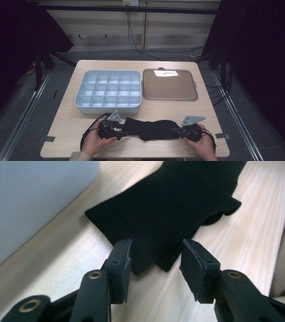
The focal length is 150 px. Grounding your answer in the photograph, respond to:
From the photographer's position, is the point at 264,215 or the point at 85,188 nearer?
the point at 85,188

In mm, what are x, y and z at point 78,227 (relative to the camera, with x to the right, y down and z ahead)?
(-58, -13, 131)

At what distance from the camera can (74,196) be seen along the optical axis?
131mm

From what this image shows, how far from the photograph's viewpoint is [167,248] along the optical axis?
11.2cm

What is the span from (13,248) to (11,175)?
0.06m

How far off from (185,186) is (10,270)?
17.4 cm

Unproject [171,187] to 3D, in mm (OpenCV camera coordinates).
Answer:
(31, -57, 153)

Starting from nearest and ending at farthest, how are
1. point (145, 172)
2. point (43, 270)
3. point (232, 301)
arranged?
point (232, 301) → point (43, 270) → point (145, 172)

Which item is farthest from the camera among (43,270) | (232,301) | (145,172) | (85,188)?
(145,172)

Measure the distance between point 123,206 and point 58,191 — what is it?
0.167ft

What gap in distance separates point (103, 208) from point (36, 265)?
70 millimetres

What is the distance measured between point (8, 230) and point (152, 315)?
116mm

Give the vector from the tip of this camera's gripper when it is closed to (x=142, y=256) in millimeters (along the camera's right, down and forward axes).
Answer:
(-10, 3, -9)

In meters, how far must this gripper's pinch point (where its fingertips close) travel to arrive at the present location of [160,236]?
0.01

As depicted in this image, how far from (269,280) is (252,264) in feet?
0.07

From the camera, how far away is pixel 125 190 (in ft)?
0.48

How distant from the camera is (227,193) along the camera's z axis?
166mm

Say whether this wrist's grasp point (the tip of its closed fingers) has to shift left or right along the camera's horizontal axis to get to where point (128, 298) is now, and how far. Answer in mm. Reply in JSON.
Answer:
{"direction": "left", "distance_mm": 21}

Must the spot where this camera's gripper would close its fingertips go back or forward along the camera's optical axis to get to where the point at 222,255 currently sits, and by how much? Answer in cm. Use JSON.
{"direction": "forward", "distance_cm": 3.1}

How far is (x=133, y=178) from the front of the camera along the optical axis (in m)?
0.16

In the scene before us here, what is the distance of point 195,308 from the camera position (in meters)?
0.12

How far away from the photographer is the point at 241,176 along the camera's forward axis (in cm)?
19.1

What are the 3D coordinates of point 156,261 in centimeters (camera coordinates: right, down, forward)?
(1.0, 1.5, 11.0)

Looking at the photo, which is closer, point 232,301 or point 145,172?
point 232,301

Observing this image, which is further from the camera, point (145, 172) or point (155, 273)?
point (145, 172)

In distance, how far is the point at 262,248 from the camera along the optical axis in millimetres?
155

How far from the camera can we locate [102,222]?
0.397 feet
